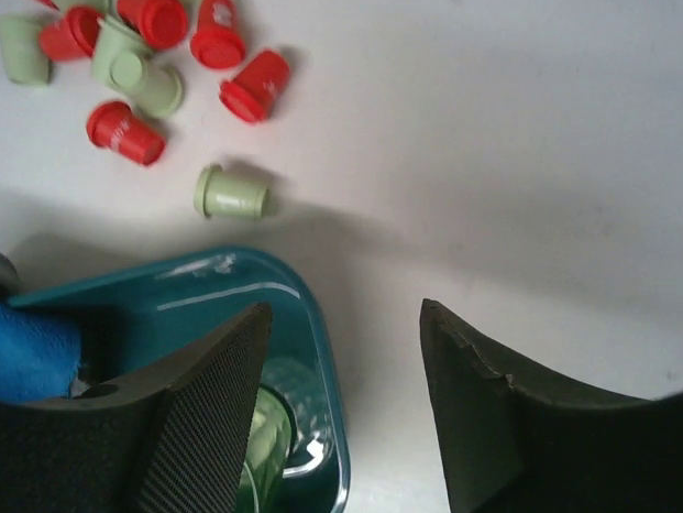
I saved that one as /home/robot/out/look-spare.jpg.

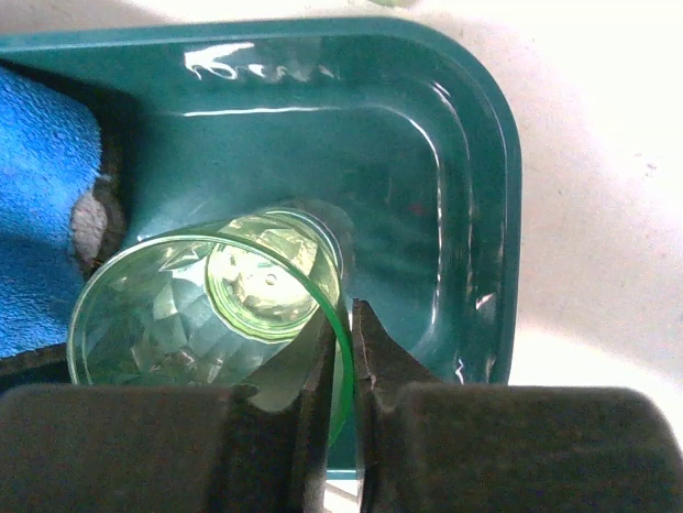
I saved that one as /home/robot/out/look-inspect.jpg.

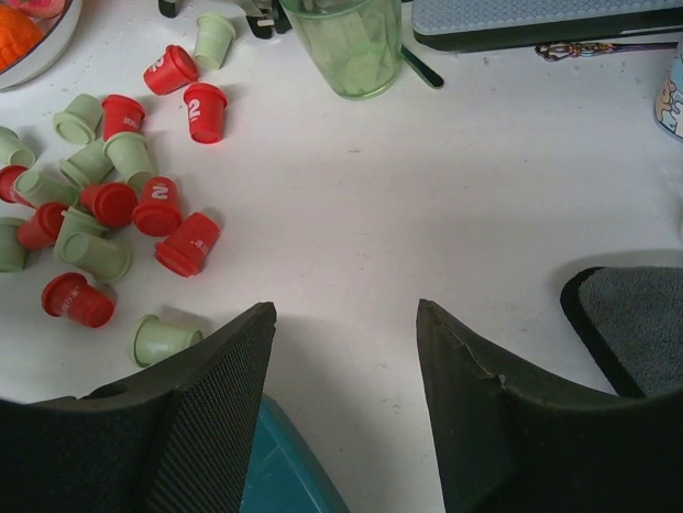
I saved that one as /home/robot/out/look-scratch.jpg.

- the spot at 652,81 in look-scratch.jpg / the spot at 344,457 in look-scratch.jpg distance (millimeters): 322
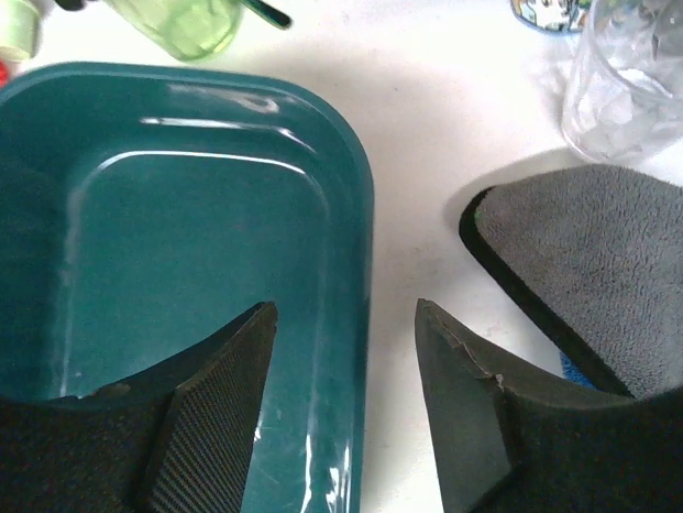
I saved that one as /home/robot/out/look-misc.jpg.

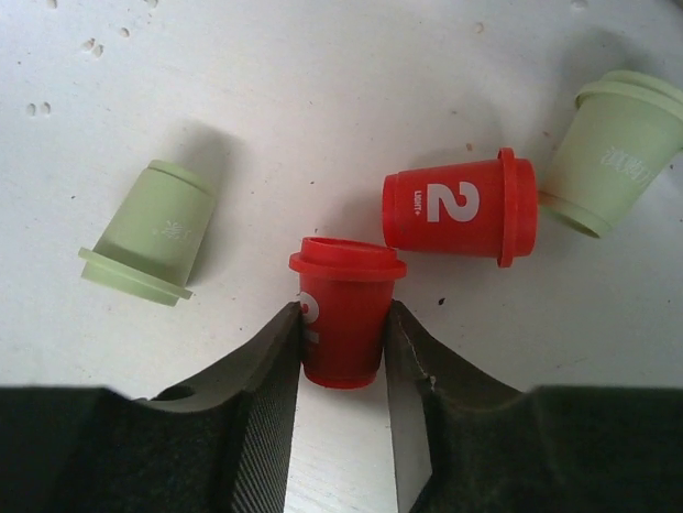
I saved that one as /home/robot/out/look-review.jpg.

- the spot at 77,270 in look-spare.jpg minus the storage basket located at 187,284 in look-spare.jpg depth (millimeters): 41
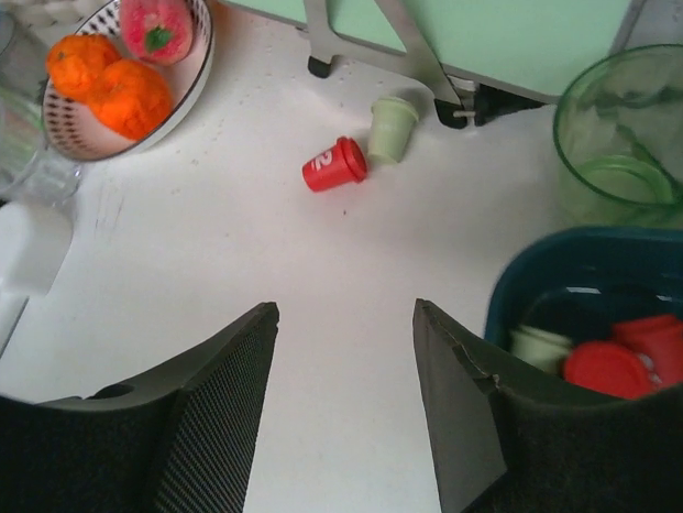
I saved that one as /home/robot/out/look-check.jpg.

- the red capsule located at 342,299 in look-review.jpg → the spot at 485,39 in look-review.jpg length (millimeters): 107
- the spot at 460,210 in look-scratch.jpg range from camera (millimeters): 293
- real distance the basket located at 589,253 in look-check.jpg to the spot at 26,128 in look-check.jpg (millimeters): 502
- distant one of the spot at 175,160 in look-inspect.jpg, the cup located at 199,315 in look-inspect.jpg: spot at 175,160 in look-inspect.jpg
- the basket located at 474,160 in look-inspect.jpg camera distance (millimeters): 159
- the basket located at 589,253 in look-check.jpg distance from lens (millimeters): 221
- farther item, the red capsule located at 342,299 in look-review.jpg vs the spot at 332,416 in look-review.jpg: spot at 332,416 in look-review.jpg
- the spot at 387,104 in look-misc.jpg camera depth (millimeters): 268
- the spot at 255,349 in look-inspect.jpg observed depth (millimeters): 169
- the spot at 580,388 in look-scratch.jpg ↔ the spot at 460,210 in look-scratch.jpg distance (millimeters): 230
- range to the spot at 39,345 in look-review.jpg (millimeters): 162
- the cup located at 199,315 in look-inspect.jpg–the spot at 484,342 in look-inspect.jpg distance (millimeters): 108
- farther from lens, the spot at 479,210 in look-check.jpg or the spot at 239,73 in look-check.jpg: spot at 239,73 in look-check.jpg
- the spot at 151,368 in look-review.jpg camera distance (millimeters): 158
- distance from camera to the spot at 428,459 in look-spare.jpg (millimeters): 261
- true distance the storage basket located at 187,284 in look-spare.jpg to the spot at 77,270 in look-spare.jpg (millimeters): 105
